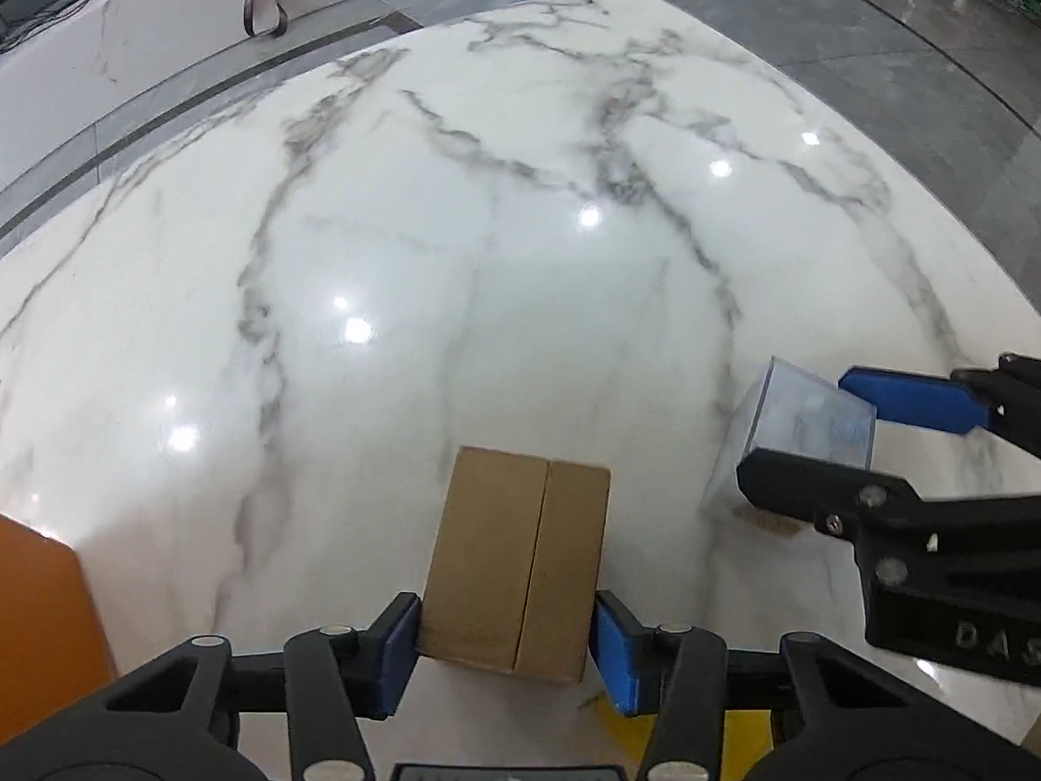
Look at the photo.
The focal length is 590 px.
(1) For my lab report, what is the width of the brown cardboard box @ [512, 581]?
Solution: 1.6 in
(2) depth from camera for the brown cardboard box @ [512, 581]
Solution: 5.5 in
